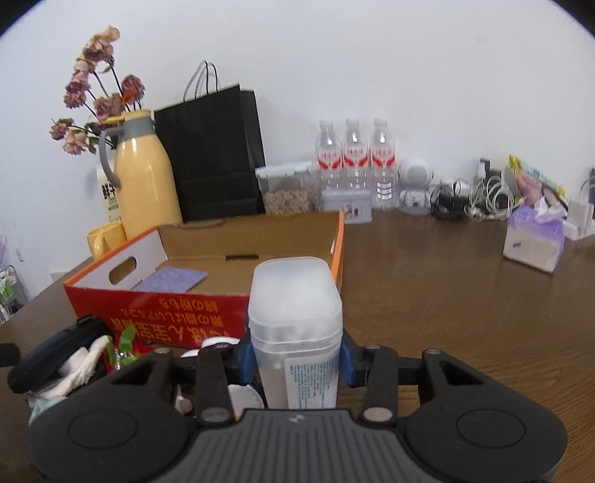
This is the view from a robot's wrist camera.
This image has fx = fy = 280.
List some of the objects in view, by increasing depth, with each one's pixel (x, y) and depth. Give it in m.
purple sponge: [167, 279]; 0.382 m
dried flower: [132, 87]; 0.413 m
red cardboard box: [229, 250]; 0.443 m
dried flower: [112, 105]; 0.445 m
yellow mug: [103, 239]; 0.466 m
yellow thermos jug: [142, 180]; 0.473 m
black paper bag: [212, 142]; 0.550 m
clear plastic bottle: [382, 142]; 0.567 m
clear plastic bottle: [356, 156]; 0.581 m
clear plastic bottle: [328, 149]; 0.597 m

